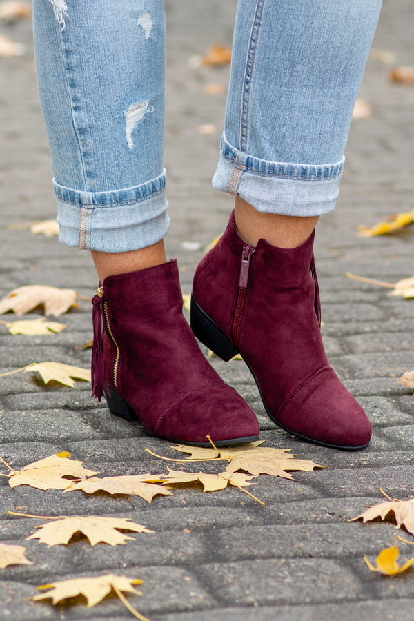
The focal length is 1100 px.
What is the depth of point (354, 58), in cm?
88.9
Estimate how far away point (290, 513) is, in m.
0.851
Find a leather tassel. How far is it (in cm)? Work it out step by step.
Pixel: (98, 347)
Opposite edges: (98, 399), (99, 289)
Size in the image = sqrt((99 - 98)^2 + (399 - 289)^2) = 110 px
True size: about 10.0 cm
Distance from the camera = focal length * true size / size in the image = 1100 * 10.0 / 110 = 100.0 cm
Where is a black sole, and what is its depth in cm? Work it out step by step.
Pixel: (229, 352)
Opposite edges: (190, 314), (360, 450)
Size in the image = sqrt((360 - 190)^2 + (450 - 314)^2) = 218 px
True size: about 20.1 cm
Distance from the camera = focal length * true size / size in the image = 1100 * 20.1 / 218 = 101.4 cm
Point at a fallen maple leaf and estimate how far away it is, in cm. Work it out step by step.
Pixel: (253, 458)
Opposite edges: (172, 447), (321, 466)
Size in the image = sqrt((321 - 172)^2 + (466 - 447)^2) = 150 px
True size: about 12.7 cm
Distance from the camera = focal length * true size / size in the image = 1100 * 12.7 / 150 = 93.1 cm
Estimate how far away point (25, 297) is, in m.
1.304
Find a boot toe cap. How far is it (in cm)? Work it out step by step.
Pixel: (210, 417)
Opposite edges: (157, 420), (255, 416)
Size in the image = sqrt((255 - 157)^2 + (420 - 416)^2) = 98 px
True size: about 8.5 cm
Distance from the camera = focal length * true size / size in the image = 1100 * 8.5 / 98 = 95.4 cm
